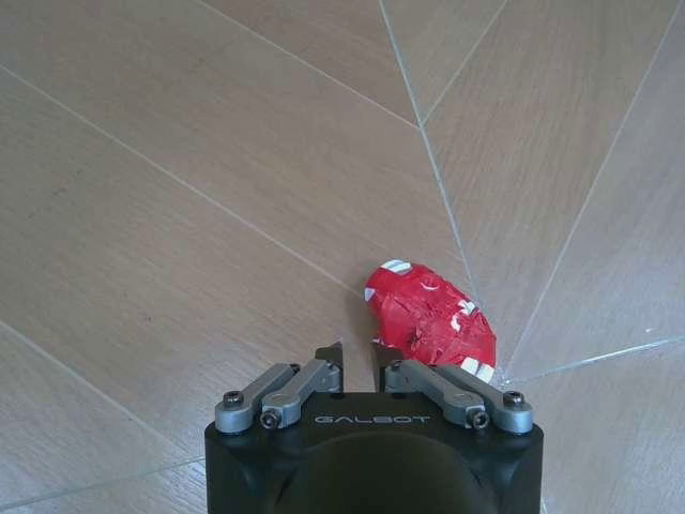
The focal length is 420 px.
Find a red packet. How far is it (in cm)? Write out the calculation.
Location: (430, 318)
Endpoints: (364, 296), (495, 336)
Size in the image = √((495 − 364)² + (336 − 296)²) = 137 px
Real size ≈ 8.5 cm
Distance = focal length × real size / size in the image = 420 × 8.5 / 137 = 26.1 cm
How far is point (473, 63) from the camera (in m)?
0.361
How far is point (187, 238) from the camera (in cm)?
29.1
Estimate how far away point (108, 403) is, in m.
0.256
